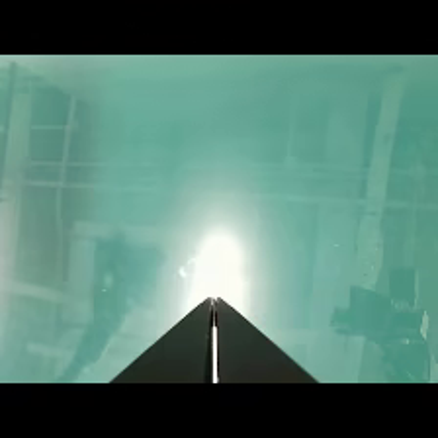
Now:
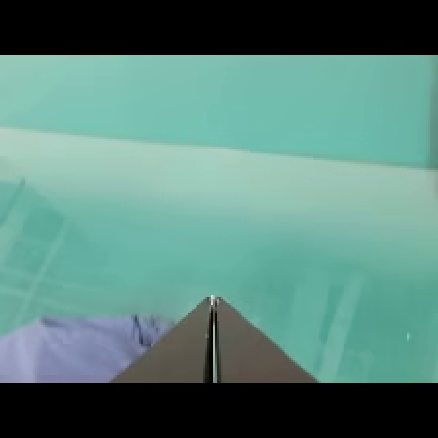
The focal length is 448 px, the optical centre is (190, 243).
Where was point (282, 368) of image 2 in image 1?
on the gripper
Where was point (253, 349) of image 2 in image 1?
on the gripper
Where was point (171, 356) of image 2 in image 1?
on the gripper
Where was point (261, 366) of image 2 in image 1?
on the gripper
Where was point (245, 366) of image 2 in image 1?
on the gripper
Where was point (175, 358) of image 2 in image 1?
on the gripper
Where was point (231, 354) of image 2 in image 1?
on the gripper
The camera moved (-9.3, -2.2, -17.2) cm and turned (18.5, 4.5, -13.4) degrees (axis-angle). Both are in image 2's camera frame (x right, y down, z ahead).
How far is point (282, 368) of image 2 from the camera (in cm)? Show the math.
Match in image 1: it moves with the camera, so can't triangulate
Depth ≈ 11.0 cm
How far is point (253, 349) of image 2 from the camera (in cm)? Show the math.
Match in image 1: it moves with the camera, so can't triangulate
Depth ≈ 12.1 cm
